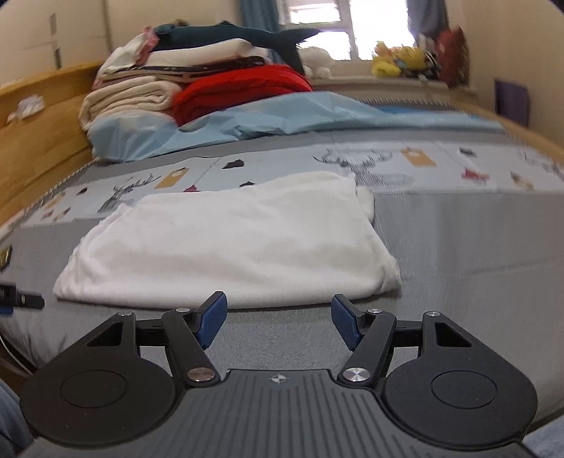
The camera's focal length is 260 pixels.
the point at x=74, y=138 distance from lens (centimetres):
102.0
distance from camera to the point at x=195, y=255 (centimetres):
32.4
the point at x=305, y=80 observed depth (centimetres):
96.6
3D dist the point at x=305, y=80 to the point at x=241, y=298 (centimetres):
101.6
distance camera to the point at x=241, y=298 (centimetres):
26.0
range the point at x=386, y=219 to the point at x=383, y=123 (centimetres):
58.5
